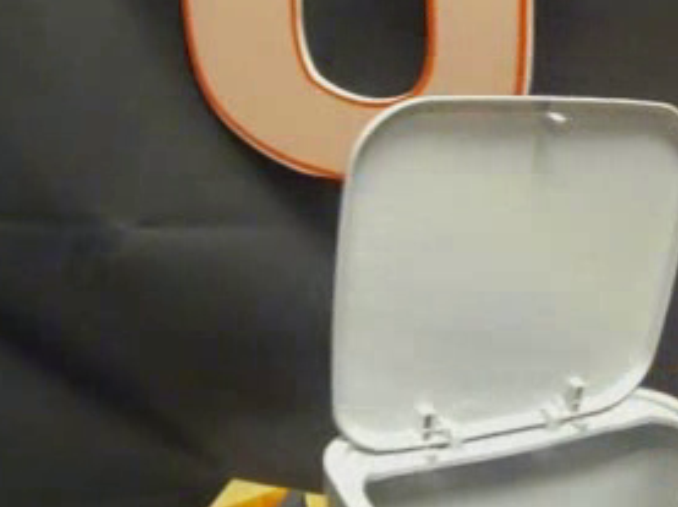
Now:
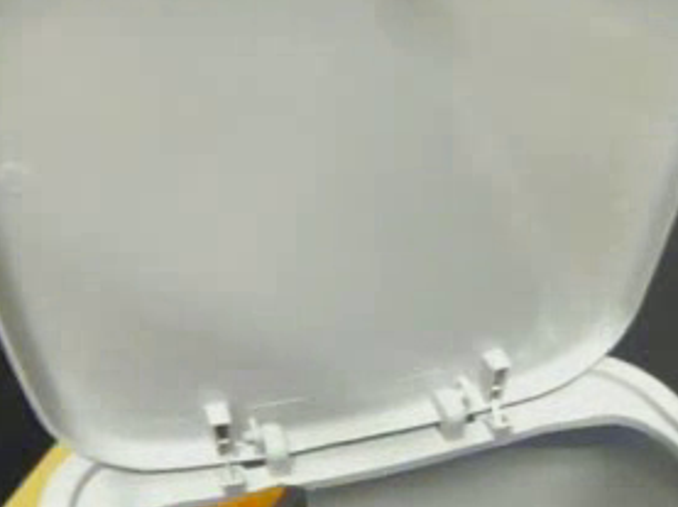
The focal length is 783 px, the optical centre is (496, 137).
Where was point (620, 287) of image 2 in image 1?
[646, 335]
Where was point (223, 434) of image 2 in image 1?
[427, 425]
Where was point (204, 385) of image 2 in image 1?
[418, 396]
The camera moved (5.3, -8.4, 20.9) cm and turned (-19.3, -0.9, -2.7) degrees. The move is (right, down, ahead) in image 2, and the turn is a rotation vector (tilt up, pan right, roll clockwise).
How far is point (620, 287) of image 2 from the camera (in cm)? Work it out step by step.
Match in image 1: (646, 335)
Lens distortion: too large to triangulate
Depth by eye ≈ 29.3 cm
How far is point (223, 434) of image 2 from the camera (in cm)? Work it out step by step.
Match in image 1: (427, 425)
Lens distortion: too large to triangulate
Depth by eye ≈ 23.5 cm
